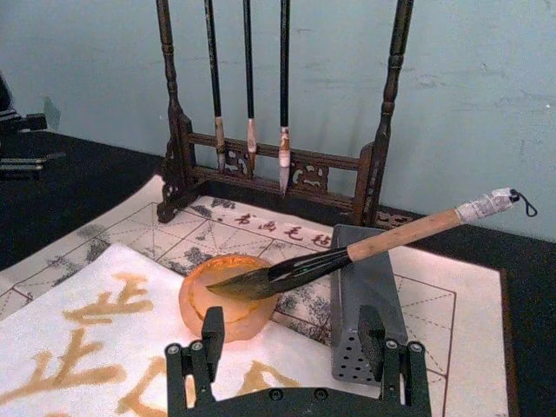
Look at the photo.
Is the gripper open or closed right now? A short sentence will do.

The gripper is open.

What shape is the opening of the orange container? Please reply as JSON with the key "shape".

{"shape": "round"}

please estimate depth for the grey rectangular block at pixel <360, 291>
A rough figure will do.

approx. 26cm

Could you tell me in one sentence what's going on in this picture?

A robot gripper faces a calligraphy setup, with a large brush lying across an orange bowl and a grey perforated holder, more brushes hanging from a dark wooden rack, and paper with yellowish-brown strokes on the table.

